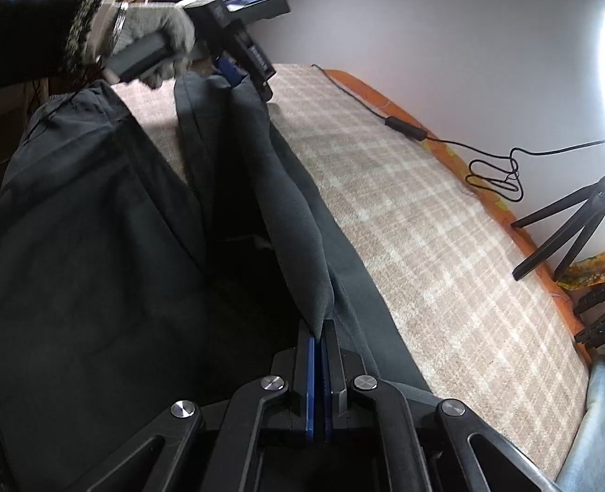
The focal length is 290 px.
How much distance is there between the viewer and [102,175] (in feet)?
0.645

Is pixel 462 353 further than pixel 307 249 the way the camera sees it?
Yes

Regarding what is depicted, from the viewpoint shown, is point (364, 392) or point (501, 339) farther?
point (501, 339)

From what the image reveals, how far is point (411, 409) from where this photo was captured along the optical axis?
69mm

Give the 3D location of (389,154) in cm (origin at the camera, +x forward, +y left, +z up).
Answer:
(33.3, -10.8, 11.5)

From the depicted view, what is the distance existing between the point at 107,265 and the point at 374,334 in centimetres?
17.7

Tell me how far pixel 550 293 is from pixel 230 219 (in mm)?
440

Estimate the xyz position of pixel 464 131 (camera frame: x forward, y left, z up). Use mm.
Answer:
(401, -273, 195)

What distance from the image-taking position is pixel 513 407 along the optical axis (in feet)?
0.569

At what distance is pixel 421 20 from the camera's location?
0.364 meters

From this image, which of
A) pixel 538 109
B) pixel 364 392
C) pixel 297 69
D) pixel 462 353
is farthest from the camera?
pixel 297 69

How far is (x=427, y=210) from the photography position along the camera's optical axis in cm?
28.6

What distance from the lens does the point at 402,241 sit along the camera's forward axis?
0.244 m

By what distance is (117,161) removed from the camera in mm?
209

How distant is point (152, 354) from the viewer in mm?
137

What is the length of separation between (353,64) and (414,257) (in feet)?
1.690

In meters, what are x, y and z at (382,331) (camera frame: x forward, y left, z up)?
(0.163, -0.048, -0.052)

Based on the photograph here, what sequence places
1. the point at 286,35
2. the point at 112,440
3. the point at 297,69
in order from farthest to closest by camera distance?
the point at 286,35 > the point at 297,69 > the point at 112,440

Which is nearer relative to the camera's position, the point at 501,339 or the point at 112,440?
the point at 112,440

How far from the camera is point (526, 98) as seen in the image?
0.928ft

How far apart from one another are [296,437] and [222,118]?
0.935 ft

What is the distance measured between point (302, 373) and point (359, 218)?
0.181 meters

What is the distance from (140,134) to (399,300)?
0.925 feet
